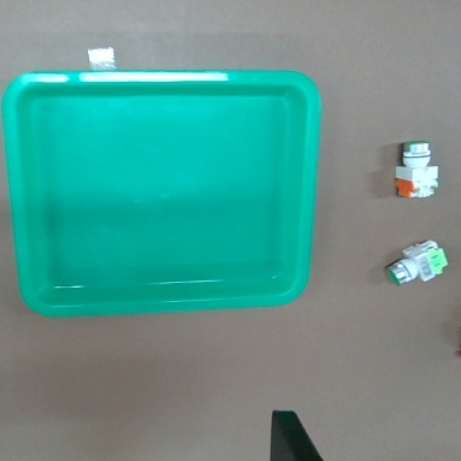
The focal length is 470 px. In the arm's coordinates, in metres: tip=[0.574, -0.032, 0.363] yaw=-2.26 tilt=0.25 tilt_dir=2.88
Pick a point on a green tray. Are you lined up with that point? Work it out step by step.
Green tray: pixel (163, 184)
Going straight down, the gripper lands at: (119, 197)
Offset right in the picture ≈ 0.049 m
Offset up in the picture ≈ 0.013 m
Picture right, in the arm's axes = (cos(yaw), sin(yaw)) = (cos(-2.26), sin(-2.26)) = (-0.636, -0.772)
Picture up, in the arm's axes = (-sin(yaw), cos(yaw)) = (0.772, -0.636)
Move = offset right * picture right + offset up * picture up = 0.049 * (-0.636, -0.772) + 0.013 * (0.772, -0.636) = (-0.021, -0.046) m
New position = tip + move = (0.574, -0.032) + (-0.021, -0.046) = (0.553, -0.078) m
Distance to move = sqrt((-0.021)^2 + (-0.046)^2) = 0.051 m
Lined up (within 0.02 m)? 0.051 >= 0.02, so no
